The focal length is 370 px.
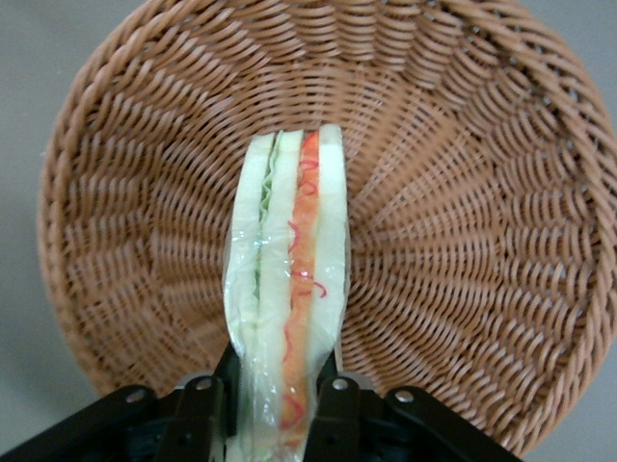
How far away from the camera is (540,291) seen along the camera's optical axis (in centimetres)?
19.7

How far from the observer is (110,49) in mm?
170

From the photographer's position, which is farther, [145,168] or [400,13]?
[145,168]

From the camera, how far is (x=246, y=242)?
0.145 metres

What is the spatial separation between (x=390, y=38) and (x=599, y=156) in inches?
4.20

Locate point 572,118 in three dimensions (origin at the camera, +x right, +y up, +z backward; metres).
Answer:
(0.108, 0.049, -0.154)

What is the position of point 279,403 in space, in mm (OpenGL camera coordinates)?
(-11, -58, -129)

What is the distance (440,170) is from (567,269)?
80 millimetres

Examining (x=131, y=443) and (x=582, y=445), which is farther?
(x=582, y=445)

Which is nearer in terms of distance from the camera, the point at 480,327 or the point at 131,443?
the point at 131,443

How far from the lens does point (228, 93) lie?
0.690ft

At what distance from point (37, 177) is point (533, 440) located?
334 millimetres

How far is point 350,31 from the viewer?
181 mm

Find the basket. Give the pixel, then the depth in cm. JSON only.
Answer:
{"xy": [463, 232], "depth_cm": 21.1}

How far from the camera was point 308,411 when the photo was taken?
0.421 ft

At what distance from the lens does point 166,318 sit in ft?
0.804

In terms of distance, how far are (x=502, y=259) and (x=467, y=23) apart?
12.8 centimetres

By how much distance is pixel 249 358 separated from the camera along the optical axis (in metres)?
0.132
